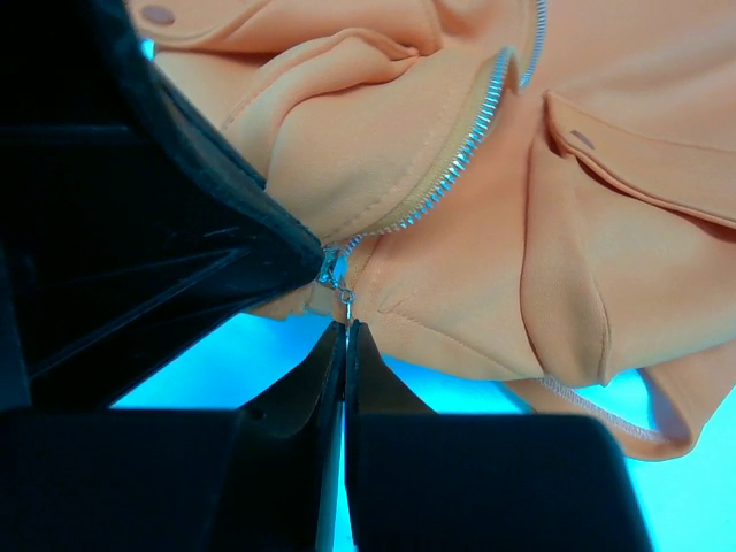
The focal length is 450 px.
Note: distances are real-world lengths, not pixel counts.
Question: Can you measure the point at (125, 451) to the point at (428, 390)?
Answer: ~259 mm

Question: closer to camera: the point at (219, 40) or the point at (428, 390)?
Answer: the point at (219, 40)

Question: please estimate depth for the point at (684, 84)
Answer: ~279 mm

